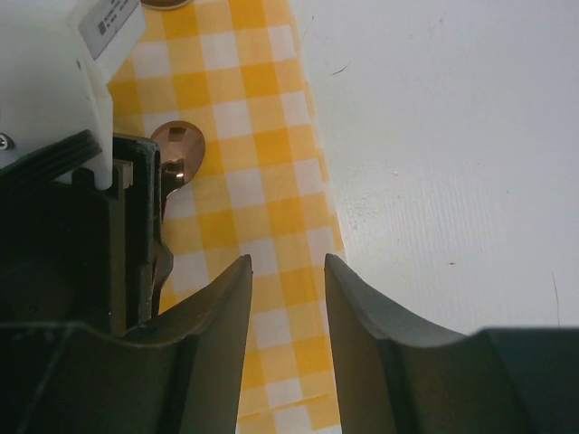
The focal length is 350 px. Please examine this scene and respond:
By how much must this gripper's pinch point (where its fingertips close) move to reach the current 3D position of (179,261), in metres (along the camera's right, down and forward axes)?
(-0.077, 0.011, 0.100)

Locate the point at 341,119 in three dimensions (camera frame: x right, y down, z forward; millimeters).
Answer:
(39, -78, 268)

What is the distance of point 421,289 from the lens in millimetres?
270

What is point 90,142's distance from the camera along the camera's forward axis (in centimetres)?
11.4

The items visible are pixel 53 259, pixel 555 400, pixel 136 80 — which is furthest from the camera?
pixel 136 80

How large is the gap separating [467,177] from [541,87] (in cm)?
10.1

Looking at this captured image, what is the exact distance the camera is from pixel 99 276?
4.91 inches

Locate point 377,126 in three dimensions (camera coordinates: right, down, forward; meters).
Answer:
(0.067, -0.074, 0.271)

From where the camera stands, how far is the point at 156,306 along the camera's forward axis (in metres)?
0.197

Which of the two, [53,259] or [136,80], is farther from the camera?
[136,80]

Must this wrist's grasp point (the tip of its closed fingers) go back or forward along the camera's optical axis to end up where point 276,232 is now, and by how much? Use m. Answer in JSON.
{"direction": "forward", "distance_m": 0.108}

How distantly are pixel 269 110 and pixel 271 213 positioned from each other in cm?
7.6

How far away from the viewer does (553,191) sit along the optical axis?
284 millimetres

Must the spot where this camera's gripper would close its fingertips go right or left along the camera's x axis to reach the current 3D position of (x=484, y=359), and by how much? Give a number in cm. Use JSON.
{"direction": "right", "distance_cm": 2.0}

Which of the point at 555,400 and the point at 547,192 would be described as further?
the point at 547,192

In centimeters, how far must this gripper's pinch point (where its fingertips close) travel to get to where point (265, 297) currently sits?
11.3

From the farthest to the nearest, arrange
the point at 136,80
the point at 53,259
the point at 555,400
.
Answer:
1. the point at 136,80
2. the point at 53,259
3. the point at 555,400

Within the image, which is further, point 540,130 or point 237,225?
point 540,130

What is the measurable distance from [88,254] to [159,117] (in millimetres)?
156

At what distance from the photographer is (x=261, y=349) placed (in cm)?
25.4

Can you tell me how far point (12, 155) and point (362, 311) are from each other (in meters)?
0.118

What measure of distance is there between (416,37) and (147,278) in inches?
10.47

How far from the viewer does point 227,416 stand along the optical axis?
9.5cm

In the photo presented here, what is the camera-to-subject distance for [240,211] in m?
0.255

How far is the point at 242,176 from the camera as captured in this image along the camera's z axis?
256 millimetres

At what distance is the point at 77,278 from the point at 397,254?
0.702 ft

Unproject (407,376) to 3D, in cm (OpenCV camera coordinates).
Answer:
(1.7, 2.2, 5.0)
